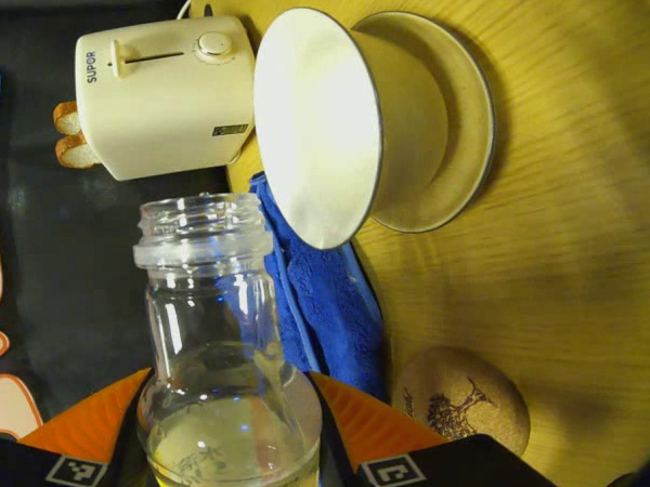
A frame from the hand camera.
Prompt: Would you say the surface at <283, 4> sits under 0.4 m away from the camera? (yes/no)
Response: yes

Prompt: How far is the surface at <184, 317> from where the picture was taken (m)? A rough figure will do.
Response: approx. 0.08 m

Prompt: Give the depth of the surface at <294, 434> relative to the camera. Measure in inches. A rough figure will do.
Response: approx. 3 in

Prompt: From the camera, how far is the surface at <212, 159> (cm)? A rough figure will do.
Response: approx. 36 cm

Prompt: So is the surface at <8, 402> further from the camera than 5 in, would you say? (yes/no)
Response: yes

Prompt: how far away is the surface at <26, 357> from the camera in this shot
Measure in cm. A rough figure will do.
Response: approx. 28 cm

